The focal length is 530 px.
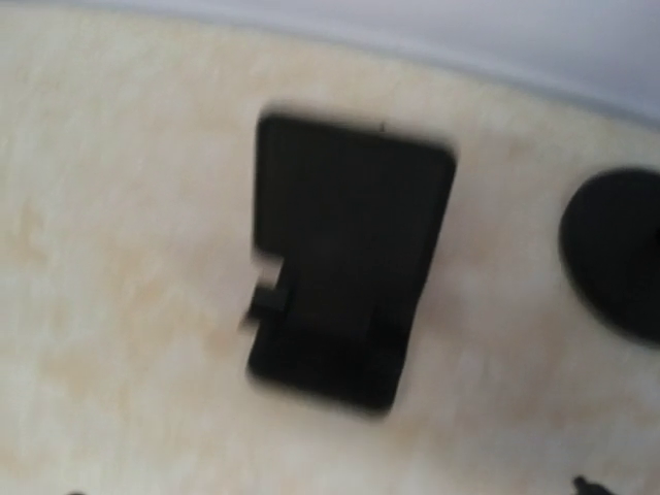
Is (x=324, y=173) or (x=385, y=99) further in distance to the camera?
(x=385, y=99)

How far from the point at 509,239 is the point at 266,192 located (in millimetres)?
157

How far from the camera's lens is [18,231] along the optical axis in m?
0.29

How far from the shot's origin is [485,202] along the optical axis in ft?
0.97

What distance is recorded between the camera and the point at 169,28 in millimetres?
383

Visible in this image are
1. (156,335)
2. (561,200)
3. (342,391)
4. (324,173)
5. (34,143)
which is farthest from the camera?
(34,143)

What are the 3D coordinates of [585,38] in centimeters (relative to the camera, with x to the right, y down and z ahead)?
(17.4, -14.0, 31.6)

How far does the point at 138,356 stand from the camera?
9.85 inches

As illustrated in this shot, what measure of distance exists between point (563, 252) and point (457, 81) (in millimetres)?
144

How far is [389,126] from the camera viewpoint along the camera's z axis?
325 millimetres

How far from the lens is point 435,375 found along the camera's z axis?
244 millimetres

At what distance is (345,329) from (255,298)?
0.133ft

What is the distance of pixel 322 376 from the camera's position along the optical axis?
23.8cm

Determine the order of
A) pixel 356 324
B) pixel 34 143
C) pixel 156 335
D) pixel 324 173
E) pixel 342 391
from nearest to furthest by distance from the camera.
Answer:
1. pixel 324 173
2. pixel 356 324
3. pixel 342 391
4. pixel 156 335
5. pixel 34 143

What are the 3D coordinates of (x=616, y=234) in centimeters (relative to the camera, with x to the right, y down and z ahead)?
(15.8, -0.7, 26.3)

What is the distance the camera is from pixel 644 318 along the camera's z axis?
242 mm

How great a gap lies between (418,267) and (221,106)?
8.12 inches

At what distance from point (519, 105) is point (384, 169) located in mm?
212

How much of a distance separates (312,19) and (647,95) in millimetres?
253

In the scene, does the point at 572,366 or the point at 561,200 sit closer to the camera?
the point at 572,366

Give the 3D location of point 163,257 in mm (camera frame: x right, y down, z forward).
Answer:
(-88, 5, 279)

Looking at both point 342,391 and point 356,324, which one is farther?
point 342,391

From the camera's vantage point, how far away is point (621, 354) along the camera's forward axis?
24.6 cm
